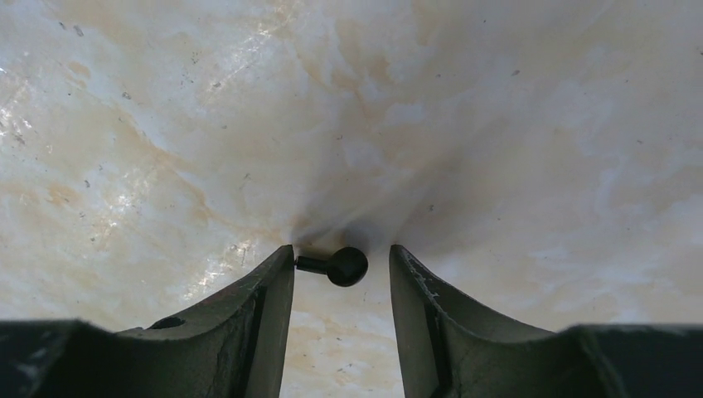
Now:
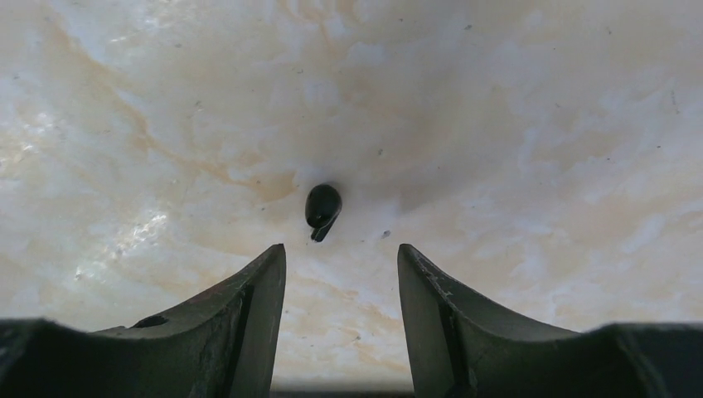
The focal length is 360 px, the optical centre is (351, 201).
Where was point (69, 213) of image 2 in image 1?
[148, 277]
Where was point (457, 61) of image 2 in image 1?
[507, 109]
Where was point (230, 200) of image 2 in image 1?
hidden
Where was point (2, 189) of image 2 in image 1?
[98, 259]
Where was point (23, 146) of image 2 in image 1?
[110, 223]
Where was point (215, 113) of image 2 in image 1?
[263, 183]
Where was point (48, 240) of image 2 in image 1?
[134, 299]
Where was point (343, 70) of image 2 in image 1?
[383, 132]
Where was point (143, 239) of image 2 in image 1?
hidden
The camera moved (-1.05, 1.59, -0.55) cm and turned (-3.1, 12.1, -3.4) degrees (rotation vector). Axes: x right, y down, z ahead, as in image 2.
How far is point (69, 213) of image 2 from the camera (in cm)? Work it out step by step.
Match in image 1: (148, 277)
Lens distortion: small
Corrected for the turn = (148, 277) rotated by (3.1, -12.1, 3.4) degrees = (31, 251)
Parallax in x = 31 − 69 = -38 px
Pixels from centre = 31 − 351 = -320 px
Depth = (focal length × move right − pixels from centre × move ahead) ÷ parallax = (360 × (-1.05) − (-320) × (-0.55)) ÷ (-38) = (-378 − 176) ÷ (-38) = -554 ÷ (-38) = 14.6 cm
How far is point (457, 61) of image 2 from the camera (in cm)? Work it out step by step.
Match in image 1: (507, 109)
Lens distortion: small
Corrected for the turn = (507, 109) rotated by (3.1, -12.1, 3.4) degrees = (430, 102)
Parallax in y = 102 − 61 = 41 px
Pixels from centre = 102 − 201 = -99 px
Depth = (focal length × move down − pixels from centre × move ahead) ÷ parallax = (360 × 1.59 − (-99) × (-0.55)) ÷ 41 = (572.4 − 54.45) ÷ 41 = 517.95 ÷ 41 = 12.6 cm
